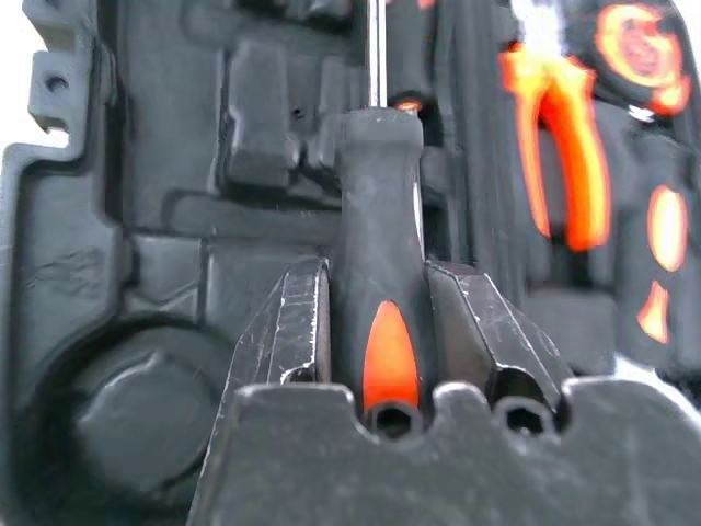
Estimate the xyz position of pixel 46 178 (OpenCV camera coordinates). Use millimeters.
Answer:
(-80, -22, 113)

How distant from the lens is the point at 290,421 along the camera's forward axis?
4.9cm

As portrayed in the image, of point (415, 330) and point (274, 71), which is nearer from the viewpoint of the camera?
point (415, 330)

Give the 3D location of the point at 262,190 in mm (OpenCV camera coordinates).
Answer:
(-28, -23, 144)

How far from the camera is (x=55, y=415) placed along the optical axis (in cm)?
10.8

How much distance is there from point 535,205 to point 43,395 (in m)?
0.172

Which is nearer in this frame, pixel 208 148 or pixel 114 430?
pixel 114 430

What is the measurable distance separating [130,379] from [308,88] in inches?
4.47

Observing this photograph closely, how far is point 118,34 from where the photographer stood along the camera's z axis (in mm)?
136

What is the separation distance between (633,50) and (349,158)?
194 mm

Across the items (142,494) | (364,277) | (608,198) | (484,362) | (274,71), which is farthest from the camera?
(608,198)

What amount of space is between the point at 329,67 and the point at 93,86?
8.0 cm

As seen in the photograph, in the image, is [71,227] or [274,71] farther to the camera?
[274,71]

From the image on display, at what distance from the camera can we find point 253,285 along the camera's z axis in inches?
5.17

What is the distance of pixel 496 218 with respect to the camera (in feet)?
0.542

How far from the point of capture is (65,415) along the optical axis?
10.9cm

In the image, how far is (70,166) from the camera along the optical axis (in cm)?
11.6

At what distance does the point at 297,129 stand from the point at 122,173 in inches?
2.28

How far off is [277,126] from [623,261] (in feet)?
0.515

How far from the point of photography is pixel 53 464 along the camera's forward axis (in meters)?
0.106

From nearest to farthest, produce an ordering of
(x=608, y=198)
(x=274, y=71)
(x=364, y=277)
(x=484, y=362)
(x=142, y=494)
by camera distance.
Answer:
(x=484, y=362) < (x=364, y=277) < (x=142, y=494) < (x=274, y=71) < (x=608, y=198)

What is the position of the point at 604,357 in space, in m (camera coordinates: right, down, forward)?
(0.106, 0.041, 0.178)

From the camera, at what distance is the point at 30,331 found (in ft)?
0.351
